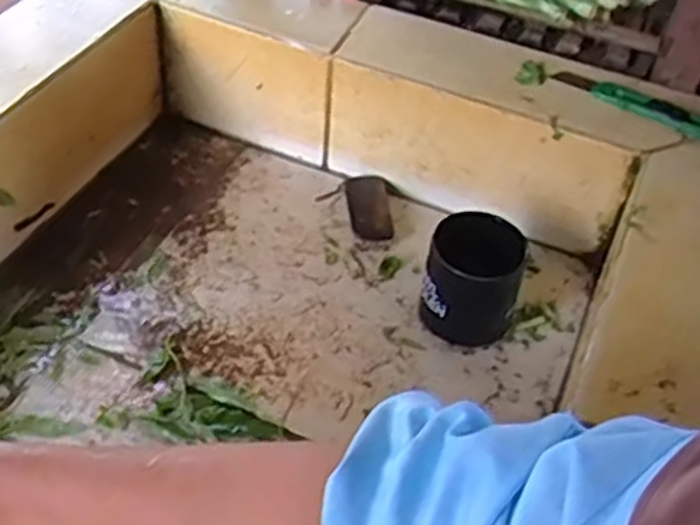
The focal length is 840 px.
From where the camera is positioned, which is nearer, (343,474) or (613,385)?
(343,474)

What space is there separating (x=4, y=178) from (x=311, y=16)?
31.6cm

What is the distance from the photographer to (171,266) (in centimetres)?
76.9

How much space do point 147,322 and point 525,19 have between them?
44.6 centimetres

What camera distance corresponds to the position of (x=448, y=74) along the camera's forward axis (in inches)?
29.46

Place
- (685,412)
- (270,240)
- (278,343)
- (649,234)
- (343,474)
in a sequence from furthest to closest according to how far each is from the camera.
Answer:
(270,240), (278,343), (649,234), (685,412), (343,474)

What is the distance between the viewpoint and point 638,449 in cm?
30.1

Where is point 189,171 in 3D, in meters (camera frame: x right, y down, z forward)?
(-0.165, -0.093, 0.856)

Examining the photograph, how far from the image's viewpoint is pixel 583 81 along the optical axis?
759mm

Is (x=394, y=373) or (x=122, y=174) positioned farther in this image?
(x=122, y=174)

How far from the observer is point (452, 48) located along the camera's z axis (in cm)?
76.7

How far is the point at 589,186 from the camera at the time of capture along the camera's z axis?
75.2 cm

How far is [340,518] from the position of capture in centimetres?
36.1

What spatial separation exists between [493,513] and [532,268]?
490 mm

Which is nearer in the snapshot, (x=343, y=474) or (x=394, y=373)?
(x=343, y=474)

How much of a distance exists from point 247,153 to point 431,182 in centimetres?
19.8

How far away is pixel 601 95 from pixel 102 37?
0.45 meters

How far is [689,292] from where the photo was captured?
590 mm

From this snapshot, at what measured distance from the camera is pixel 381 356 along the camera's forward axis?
0.71m

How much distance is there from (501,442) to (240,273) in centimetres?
46.1

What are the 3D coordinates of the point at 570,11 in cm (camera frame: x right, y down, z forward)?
(20.4, -23.1, 77.4)

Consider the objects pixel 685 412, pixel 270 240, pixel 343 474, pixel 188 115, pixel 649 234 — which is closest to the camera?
pixel 343 474

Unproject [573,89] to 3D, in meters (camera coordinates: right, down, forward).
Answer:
(0.199, -0.154, 0.745)
